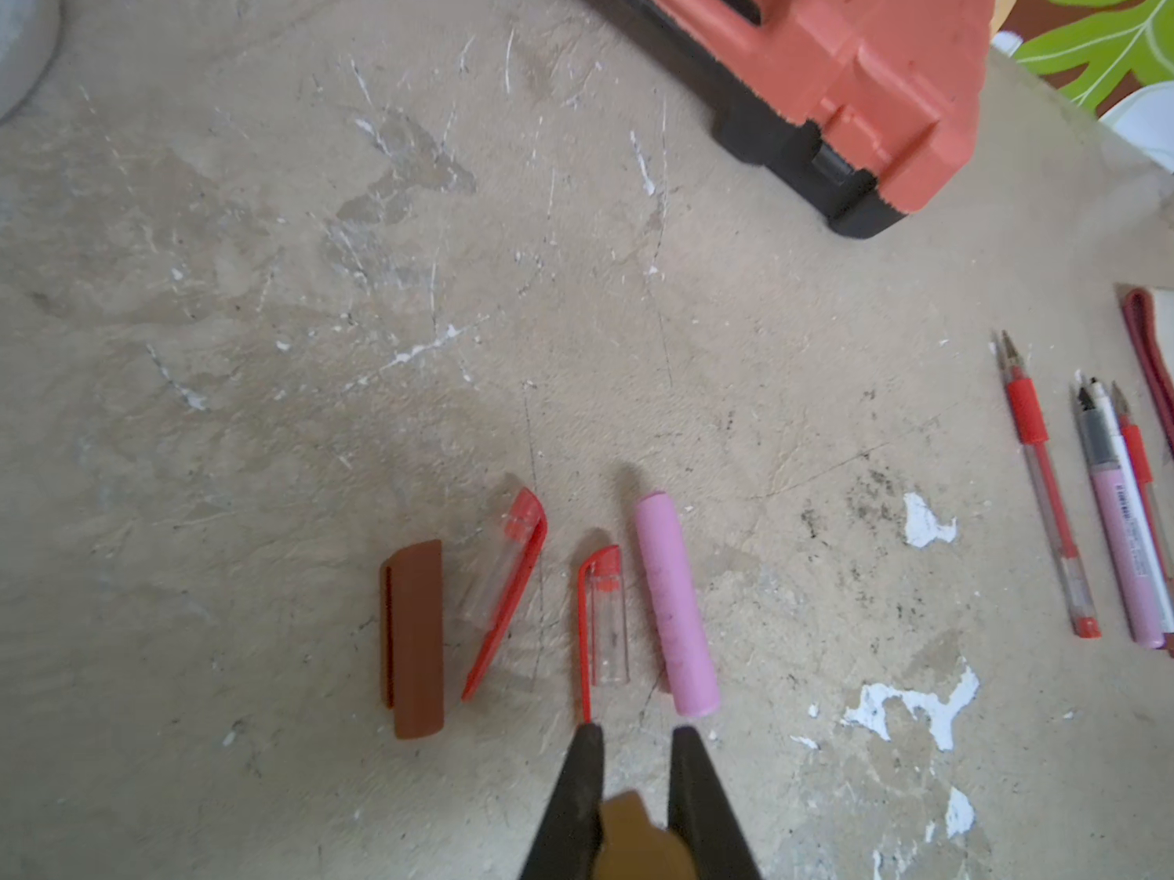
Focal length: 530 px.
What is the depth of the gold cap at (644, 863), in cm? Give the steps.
Actual size ≈ 1.2 cm
Opposite edges: (593, 863), (694, 863)
Apparent size = 694 - 593 = 101 px
Depth = focal length · actual size / apparent size = 530 · 1.2 / 101 = 6.3 cm
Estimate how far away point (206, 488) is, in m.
0.123
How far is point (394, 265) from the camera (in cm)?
15.4
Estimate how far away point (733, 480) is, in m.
0.183
